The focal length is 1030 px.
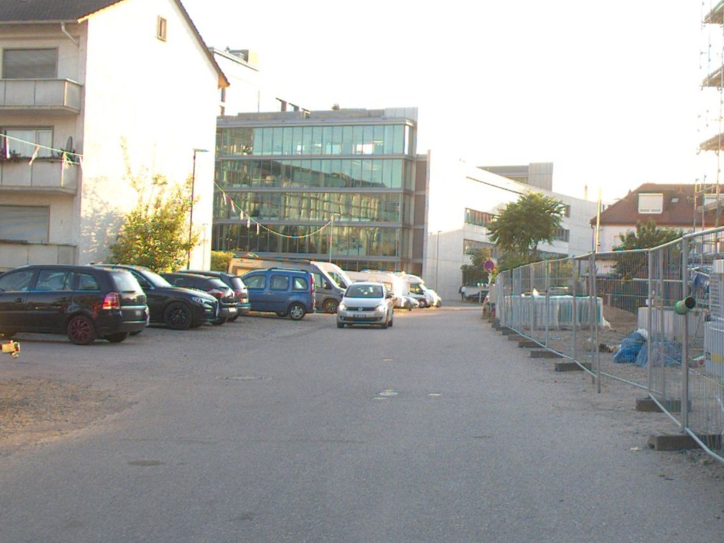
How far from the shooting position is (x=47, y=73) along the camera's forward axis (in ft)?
130

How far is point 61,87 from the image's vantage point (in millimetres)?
37762

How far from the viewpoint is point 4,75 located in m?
40.1

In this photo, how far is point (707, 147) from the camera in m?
32.3

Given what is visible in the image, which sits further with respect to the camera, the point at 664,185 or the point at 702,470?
the point at 664,185

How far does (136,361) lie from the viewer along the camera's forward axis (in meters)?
19.6

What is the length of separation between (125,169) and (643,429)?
3268 cm

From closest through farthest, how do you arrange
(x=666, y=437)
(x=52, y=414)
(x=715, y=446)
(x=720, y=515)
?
(x=720, y=515) → (x=715, y=446) → (x=666, y=437) → (x=52, y=414)

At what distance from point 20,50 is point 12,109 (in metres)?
2.69

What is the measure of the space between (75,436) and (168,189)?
34.3 metres

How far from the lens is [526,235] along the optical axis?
5301 cm

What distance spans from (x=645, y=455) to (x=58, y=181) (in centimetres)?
3175

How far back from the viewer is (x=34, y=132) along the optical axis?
3977 cm

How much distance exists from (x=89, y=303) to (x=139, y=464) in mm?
14474

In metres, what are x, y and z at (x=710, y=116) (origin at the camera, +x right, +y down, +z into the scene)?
(11.49, -4.91, 33.27)

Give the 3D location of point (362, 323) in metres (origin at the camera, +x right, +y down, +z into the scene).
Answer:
(0.02, 1.70, 35.93)

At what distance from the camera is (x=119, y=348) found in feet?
74.3

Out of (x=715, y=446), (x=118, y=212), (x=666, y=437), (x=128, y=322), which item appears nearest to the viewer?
(x=715, y=446)

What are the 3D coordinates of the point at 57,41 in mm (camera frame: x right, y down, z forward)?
(-11079, -8030, 39256)

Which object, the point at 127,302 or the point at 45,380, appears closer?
the point at 45,380

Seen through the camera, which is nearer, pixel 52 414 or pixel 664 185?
pixel 52 414

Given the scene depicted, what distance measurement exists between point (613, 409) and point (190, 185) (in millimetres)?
31258

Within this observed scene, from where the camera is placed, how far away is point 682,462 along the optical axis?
8883 mm
